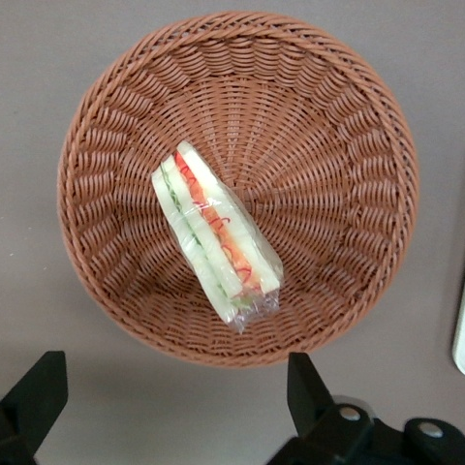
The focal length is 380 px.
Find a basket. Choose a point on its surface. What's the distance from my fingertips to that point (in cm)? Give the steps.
Where the fingertips would meet: at (180, 357), depth ≈ 16.3 cm
Basket: at (331, 145), depth ≈ 32.7 cm
Ahead = object depth − fingertip depth = 32.7 − 16.3 = 16.4 cm
Right of the fingertips ≈ 12.0 cm
Down from the fingertips ≈ -13.2 cm
Total distance = √(ahead² + right² + down²) = √(16.4² + 12.0² + (-13.2)²) = 24.2 cm
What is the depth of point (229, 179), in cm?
33.6
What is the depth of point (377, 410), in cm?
41.6
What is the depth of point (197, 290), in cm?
37.2
